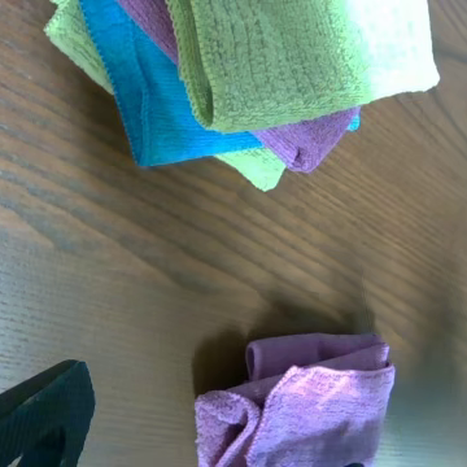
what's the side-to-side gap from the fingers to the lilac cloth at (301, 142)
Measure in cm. Right 1.1cm
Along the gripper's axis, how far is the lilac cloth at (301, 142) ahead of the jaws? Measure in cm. 14.5cm
